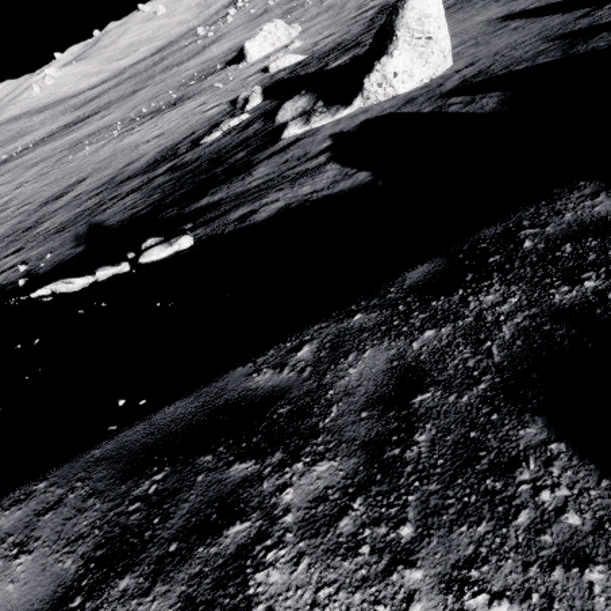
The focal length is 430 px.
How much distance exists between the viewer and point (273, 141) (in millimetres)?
16484

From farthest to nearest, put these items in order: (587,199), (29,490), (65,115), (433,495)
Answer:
(65,115) > (587,199) > (29,490) > (433,495)

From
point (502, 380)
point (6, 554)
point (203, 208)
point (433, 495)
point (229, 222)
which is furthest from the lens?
point (203, 208)

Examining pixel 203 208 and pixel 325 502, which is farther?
pixel 203 208

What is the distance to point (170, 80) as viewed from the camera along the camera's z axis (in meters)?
52.0

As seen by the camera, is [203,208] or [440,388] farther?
[203,208]

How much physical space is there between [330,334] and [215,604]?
2097 mm

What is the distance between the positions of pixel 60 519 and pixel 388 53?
48.9ft

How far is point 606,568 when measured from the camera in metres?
1.77

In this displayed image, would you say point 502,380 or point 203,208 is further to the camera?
point 203,208

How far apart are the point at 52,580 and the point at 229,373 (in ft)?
5.65

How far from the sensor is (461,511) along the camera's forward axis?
2152 millimetres

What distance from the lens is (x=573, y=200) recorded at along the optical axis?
4.45 metres

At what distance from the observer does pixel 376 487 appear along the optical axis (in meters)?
2.42

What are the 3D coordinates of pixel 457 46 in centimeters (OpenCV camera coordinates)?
(580, -985, 1563)

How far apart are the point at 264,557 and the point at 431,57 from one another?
583 inches

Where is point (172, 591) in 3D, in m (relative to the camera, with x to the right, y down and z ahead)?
(-0.68, 1.46, 2.34)

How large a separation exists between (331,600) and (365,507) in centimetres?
45

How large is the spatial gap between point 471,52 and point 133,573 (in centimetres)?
1683

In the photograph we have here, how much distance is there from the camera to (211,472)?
2910 mm

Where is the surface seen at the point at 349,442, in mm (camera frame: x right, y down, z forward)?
(282, 846, 2738)

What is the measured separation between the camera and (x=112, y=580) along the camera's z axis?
2.52 metres

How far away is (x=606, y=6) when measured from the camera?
1170cm
